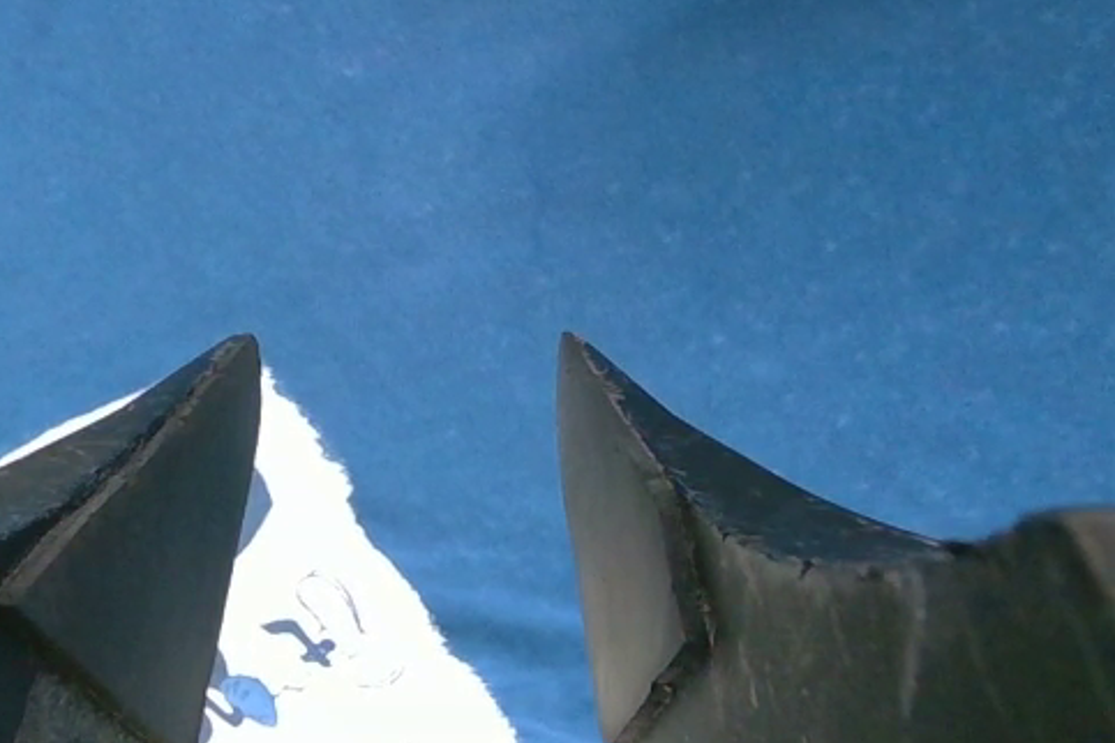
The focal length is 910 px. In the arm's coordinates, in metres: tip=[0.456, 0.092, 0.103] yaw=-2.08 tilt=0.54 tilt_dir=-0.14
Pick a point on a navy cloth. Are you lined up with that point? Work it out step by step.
Navy cloth: pixel (395, 40)
Spot straight below the gripper: (492, 197)
Error right in the picture: about -0.024 m
Error up in the picture: about 0.039 m
Picture right, in the arm's axes = (cos(yaw), sin(yaw)) = (cos(-2.08), sin(-2.08)) = (-0.487, -0.873)
Picture up, in the arm's axes = (-sin(yaw), cos(yaw)) = (0.873, -0.487)
Move = error right * picture right + error up * picture up = -0.024 * (-0.487, -0.873) + 0.039 * (0.873, -0.487) = (0.046, 0.002) m
Target = tip + move = (0.456, 0.092) + (0.046, 0.002) = (0.502, 0.094) m
Distance to move = sqrt(0.046^2 + 0.002^2) = 0.046 m
Lined up (within 0.02 m)? 0.046 >= 0.02, so no
